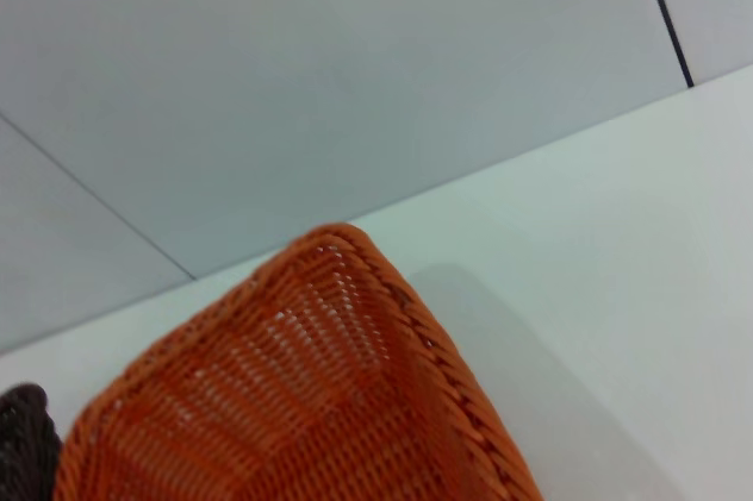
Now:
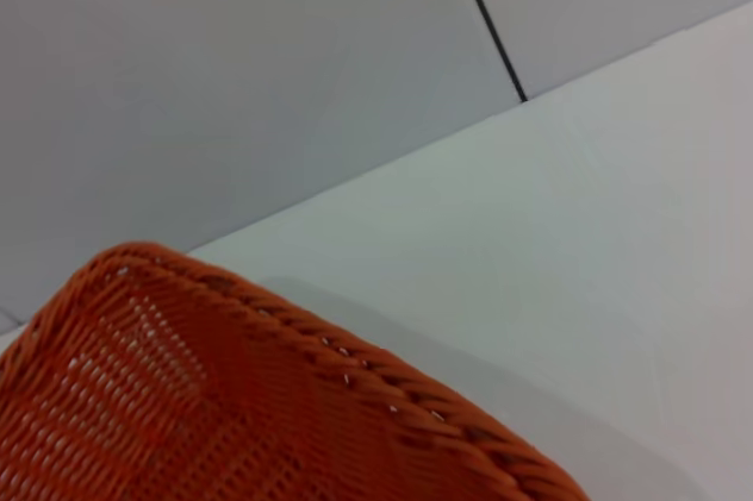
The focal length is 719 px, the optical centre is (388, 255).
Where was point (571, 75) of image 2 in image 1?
[741, 63]
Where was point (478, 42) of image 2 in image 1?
[650, 27]
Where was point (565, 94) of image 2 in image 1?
[734, 82]
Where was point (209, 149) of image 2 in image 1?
[377, 125]
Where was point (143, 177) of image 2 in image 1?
[316, 150]
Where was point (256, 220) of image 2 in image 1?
[411, 195]
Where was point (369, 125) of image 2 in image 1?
[531, 107]
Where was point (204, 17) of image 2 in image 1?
[391, 1]
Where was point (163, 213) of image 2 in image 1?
[329, 184]
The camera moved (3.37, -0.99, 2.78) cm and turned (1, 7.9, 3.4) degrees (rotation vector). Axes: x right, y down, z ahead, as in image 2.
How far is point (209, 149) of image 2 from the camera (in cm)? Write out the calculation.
In image 1: (377, 125)
Lens distortion: small
With the camera's turn undone = (377, 125) rotated by (-1, -7.9, -3.4) degrees = (270, 140)
Disparity in x = 270 - 209 = 61 px
Pixels from centre = 270 - 388 = -118 px
Depth = (focal length · move right - pixels from centre · move ahead) / disparity = (719 · 3.37 - (-118) · 2.78) / 61 = (2423.03 - (-328.04)) / 61 = 2751.07 / 61 = 45.1 cm
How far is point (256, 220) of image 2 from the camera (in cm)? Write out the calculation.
In image 1: (411, 195)
Lens distortion: small
With the camera's turn undone = (411, 195) rotated by (-1, -7.9, -3.4) degrees = (308, 209)
Disparity in x = 308 - 256 = 52 px
Pixels from centre = 308 - 388 = -80 px
Depth = (focal length · move right - pixels from centre · move ahead) / disparity = (719 · 3.37 - (-80) · 2.78) / 52 = (2423.03 - (-222.4)) / 52 = 2645.43 / 52 = 50.9 cm
